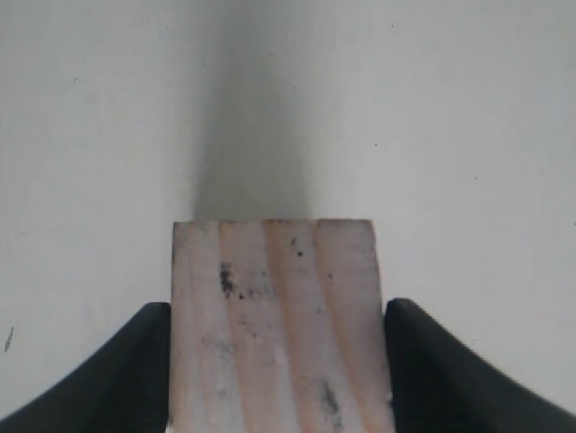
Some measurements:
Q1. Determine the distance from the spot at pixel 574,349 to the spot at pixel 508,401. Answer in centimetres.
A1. About 28cm.

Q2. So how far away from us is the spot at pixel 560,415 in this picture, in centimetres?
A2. About 8cm.

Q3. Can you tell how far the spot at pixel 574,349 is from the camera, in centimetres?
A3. About 32cm.

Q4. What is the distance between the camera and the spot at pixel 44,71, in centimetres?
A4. About 33cm.

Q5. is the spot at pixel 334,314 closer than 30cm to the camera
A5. Yes.

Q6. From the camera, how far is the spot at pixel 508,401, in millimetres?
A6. About 81mm.

